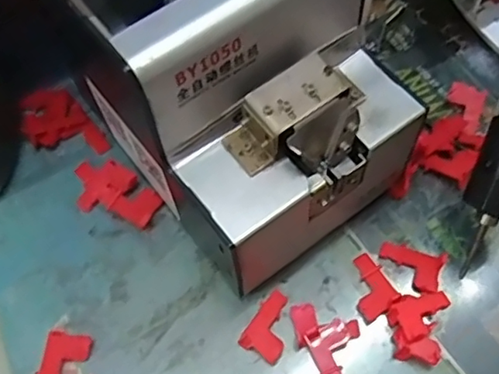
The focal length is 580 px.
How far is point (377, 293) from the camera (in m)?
0.330
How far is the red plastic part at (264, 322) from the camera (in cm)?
32.6
